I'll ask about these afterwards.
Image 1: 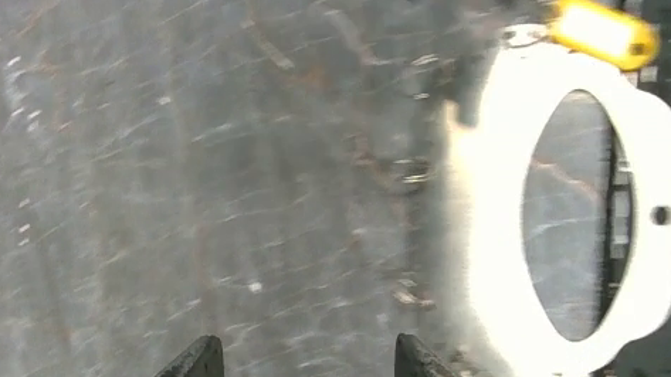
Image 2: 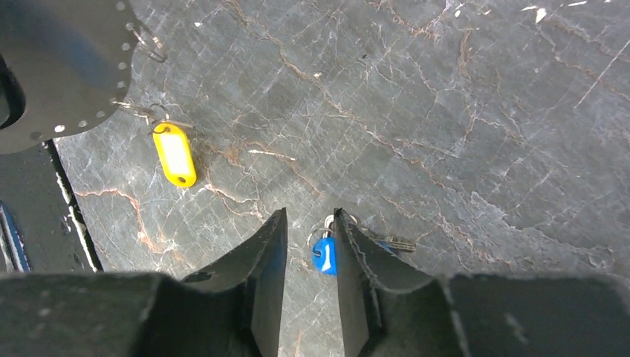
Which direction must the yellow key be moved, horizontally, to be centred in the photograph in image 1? left
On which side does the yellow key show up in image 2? left
